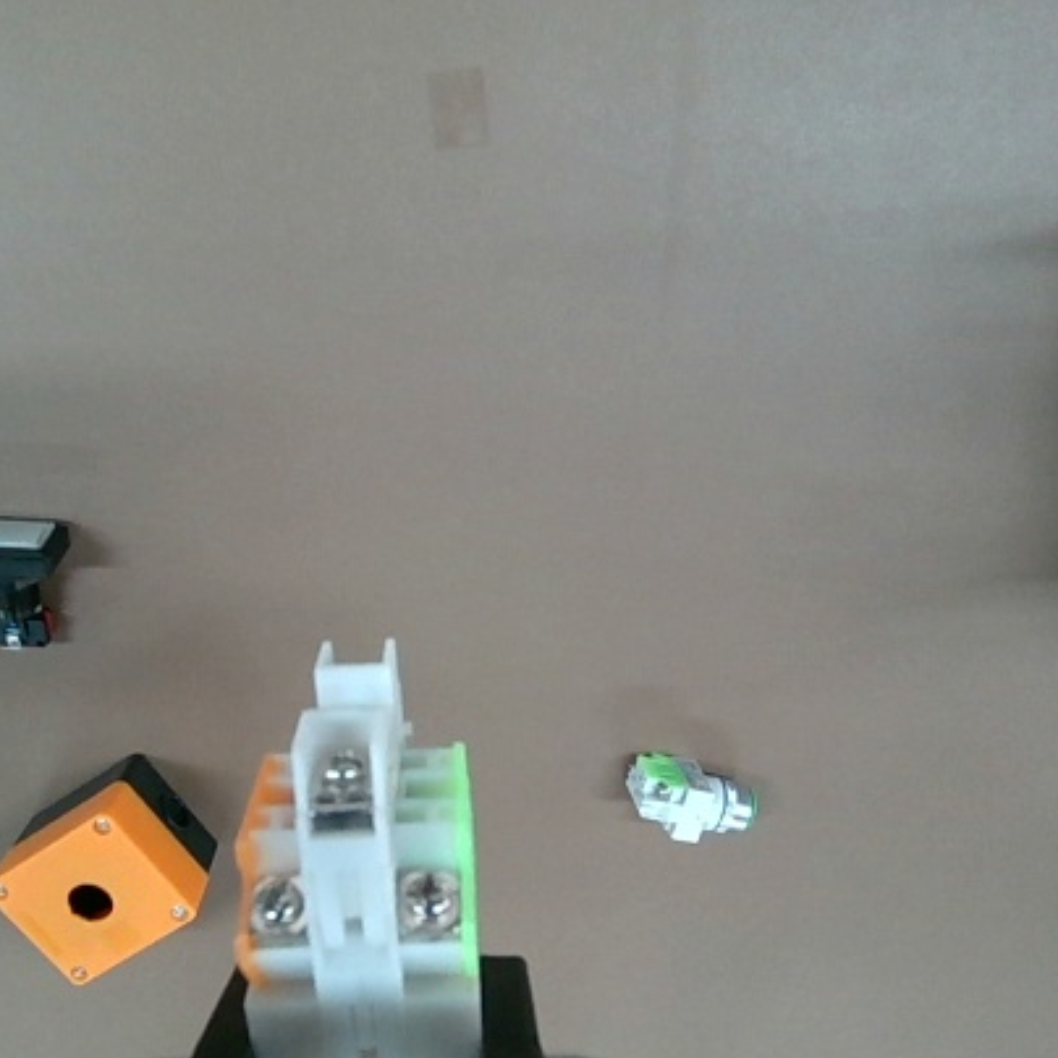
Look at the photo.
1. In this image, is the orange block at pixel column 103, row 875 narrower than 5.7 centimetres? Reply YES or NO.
NO.
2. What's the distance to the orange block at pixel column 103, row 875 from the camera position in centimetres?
48.1 centimetres.
